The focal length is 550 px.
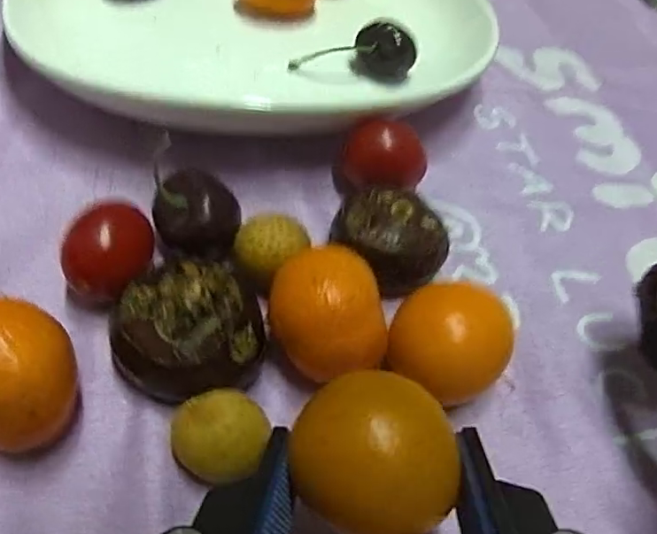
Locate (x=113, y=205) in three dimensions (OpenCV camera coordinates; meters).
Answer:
(-0.065, -0.019, 0.155)

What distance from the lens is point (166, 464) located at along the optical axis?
0.134 meters

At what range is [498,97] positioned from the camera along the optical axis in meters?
0.272

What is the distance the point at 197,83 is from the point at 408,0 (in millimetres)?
154

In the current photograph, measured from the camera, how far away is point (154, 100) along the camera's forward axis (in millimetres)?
172

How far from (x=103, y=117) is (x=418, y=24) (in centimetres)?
18.1

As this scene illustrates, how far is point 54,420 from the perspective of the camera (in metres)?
0.120

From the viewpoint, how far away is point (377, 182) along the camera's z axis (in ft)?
0.630

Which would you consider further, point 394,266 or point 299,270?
point 394,266

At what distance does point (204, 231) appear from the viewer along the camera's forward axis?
0.162 m

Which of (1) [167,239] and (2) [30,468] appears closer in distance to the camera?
(2) [30,468]

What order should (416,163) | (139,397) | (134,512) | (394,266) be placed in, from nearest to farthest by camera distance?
(134,512) → (139,397) → (394,266) → (416,163)

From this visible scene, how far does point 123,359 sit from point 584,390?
14.9 cm

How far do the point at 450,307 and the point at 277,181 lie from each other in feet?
0.293

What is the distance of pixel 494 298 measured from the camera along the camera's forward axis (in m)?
0.156

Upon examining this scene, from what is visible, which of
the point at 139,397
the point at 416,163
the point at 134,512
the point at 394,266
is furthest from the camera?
the point at 416,163

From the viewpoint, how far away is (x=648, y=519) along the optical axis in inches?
5.55

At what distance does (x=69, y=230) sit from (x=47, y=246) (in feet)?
0.090

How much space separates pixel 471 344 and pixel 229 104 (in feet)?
0.355

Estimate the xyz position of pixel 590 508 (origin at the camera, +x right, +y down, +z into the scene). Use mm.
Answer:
(80, 74, 142)

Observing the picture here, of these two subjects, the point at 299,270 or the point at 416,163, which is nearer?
the point at 299,270

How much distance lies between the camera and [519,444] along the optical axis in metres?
0.155

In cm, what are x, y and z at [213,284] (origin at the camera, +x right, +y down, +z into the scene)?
(-3.1, 0.5, 14.5)
